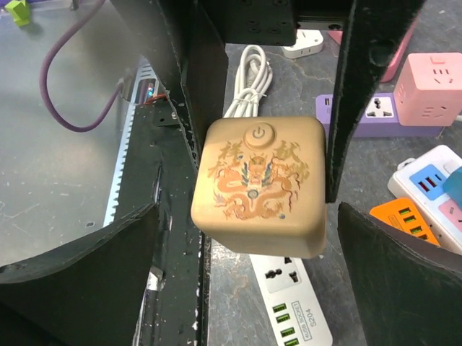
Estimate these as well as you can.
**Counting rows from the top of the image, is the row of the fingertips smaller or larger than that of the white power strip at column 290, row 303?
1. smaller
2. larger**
1

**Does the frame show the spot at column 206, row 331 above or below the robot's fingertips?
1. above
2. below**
2

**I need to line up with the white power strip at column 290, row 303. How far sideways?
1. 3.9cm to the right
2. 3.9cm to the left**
1

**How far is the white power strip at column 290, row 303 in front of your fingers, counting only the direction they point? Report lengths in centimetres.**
1.0cm

